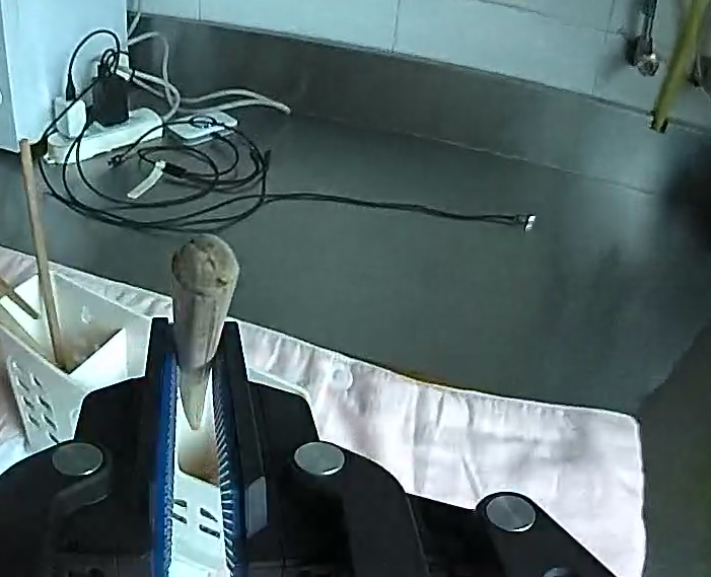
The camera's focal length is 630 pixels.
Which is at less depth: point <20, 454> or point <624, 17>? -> point <20, 454>
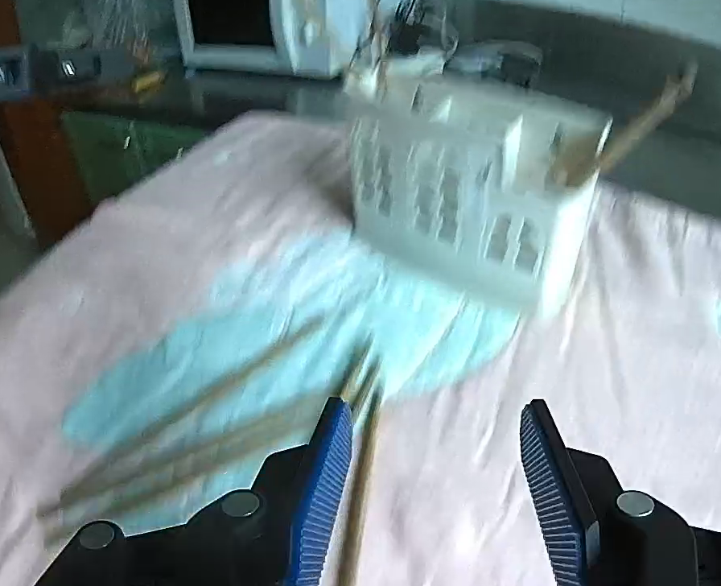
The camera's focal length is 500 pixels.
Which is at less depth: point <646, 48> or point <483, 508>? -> point <483, 508>
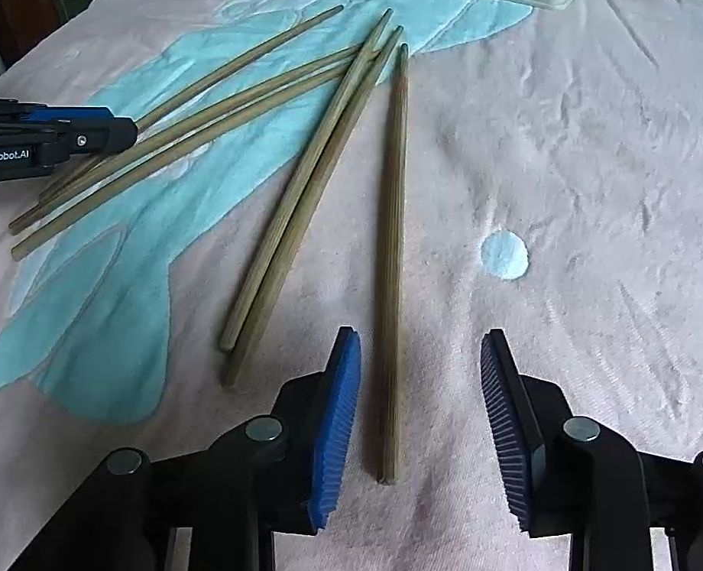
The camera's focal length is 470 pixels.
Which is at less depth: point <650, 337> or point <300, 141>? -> point <650, 337>
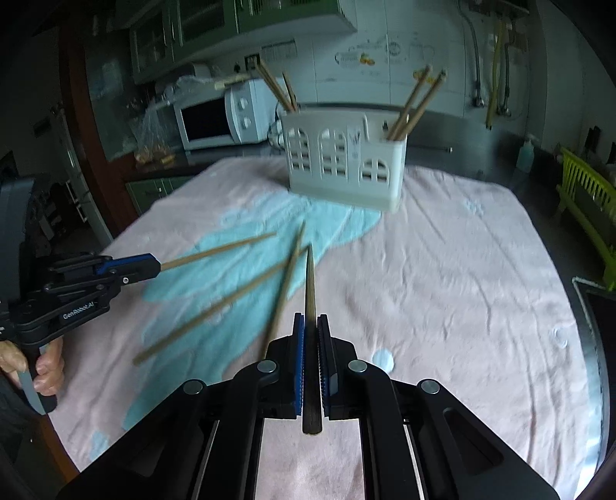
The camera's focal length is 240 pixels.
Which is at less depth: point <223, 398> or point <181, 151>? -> point <223, 398>
